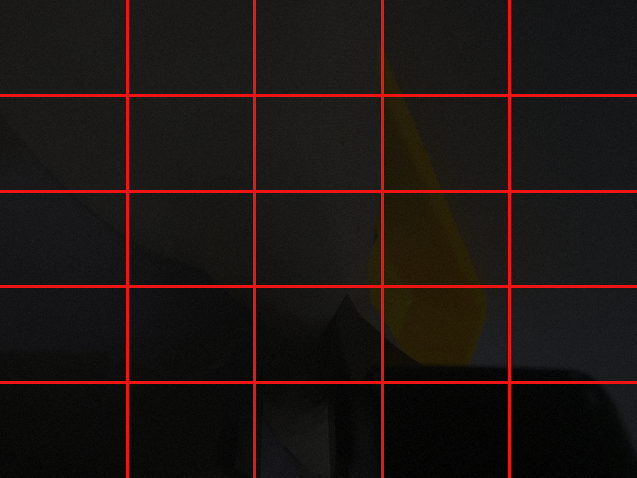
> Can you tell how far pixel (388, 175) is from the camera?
Roughly 210 millimetres from the viewpoint.
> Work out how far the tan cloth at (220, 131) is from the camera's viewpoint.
It's 81 millimetres away.
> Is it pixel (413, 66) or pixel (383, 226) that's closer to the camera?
pixel (413, 66)
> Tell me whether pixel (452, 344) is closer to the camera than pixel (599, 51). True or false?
False.
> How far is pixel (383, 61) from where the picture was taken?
Roughly 158 millimetres from the viewpoint.
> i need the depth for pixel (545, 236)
About 236 millimetres.
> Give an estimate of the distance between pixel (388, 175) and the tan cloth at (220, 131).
142 millimetres
